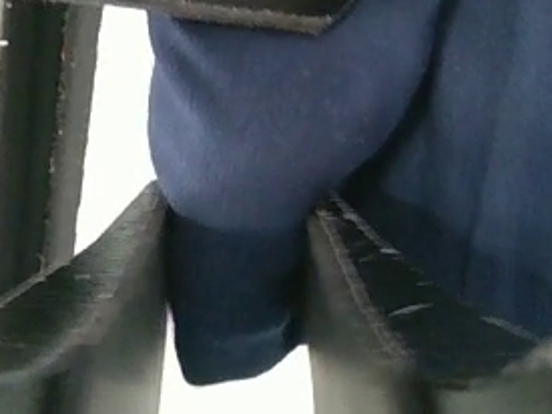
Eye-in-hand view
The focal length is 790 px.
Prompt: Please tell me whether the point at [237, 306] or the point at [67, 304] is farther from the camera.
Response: the point at [237, 306]

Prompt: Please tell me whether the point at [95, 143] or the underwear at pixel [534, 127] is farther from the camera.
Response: the point at [95, 143]

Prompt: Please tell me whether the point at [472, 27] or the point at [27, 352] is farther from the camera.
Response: the point at [472, 27]

